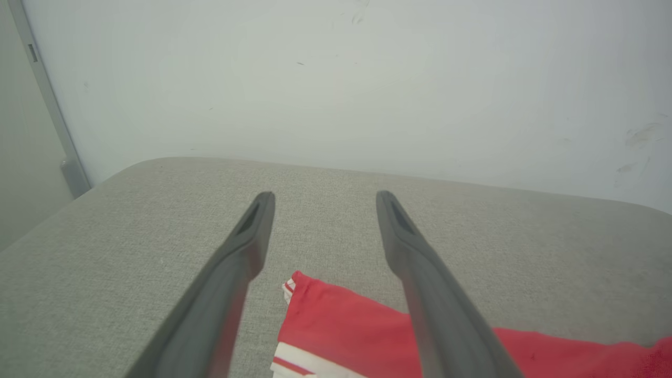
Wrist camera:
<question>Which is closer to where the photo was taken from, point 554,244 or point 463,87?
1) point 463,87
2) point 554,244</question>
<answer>2)</answer>
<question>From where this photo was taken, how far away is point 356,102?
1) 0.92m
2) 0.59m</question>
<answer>2)</answer>
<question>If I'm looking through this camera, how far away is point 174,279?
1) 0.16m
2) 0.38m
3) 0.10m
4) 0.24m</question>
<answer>4)</answer>
